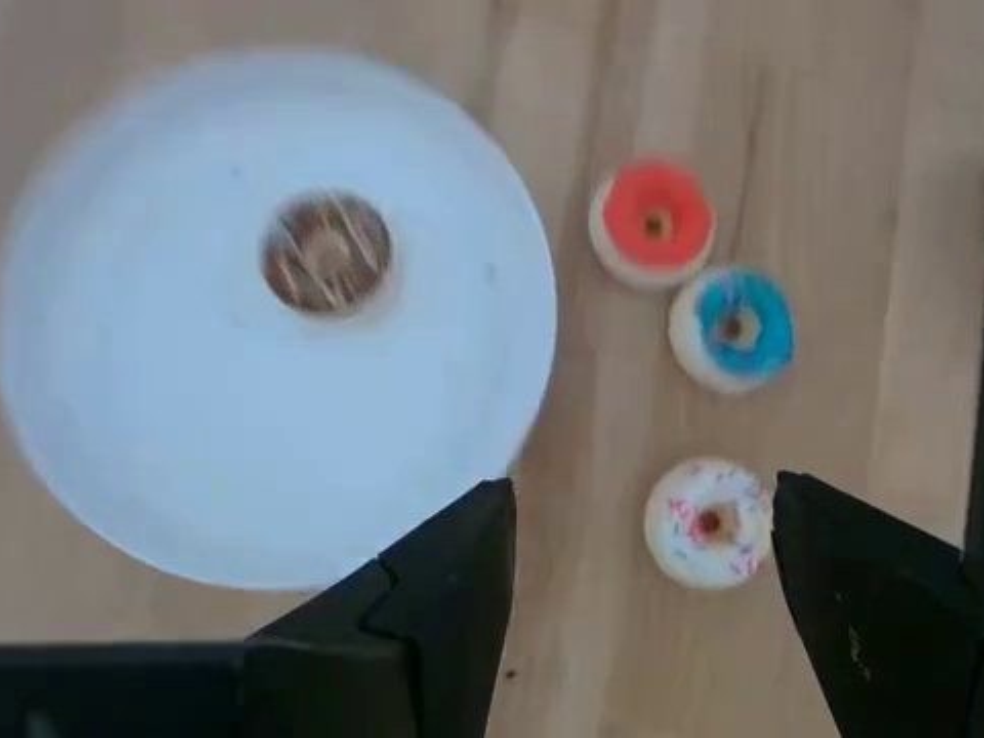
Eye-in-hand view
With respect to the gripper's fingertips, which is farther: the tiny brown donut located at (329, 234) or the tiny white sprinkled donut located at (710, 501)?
tiny brown donut
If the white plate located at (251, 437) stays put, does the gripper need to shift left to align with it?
Yep.
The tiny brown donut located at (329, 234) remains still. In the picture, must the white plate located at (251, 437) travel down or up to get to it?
up
